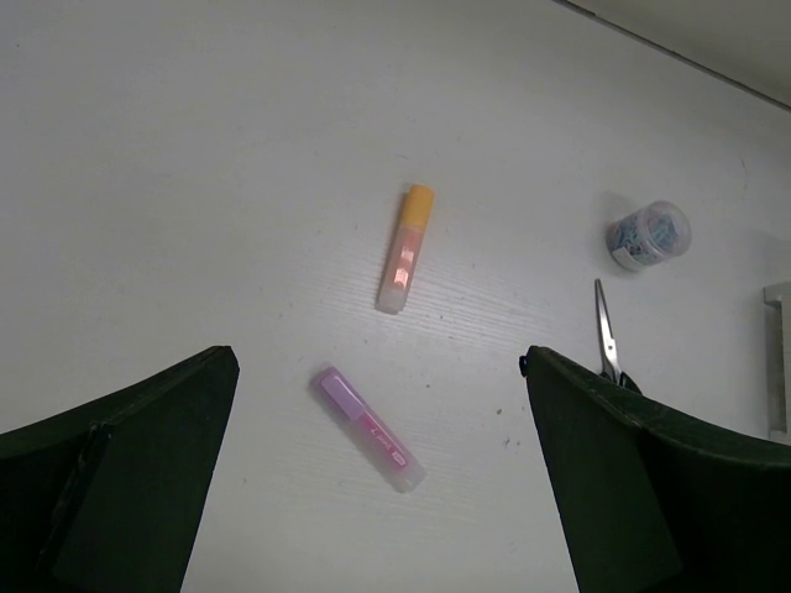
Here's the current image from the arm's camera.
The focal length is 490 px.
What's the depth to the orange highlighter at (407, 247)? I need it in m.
0.422 m
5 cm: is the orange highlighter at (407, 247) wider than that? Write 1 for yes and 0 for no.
0
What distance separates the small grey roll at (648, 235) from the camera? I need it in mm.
463 mm
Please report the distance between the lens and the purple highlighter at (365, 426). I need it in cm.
37.9 cm
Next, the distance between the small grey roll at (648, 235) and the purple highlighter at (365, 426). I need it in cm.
32.3 cm
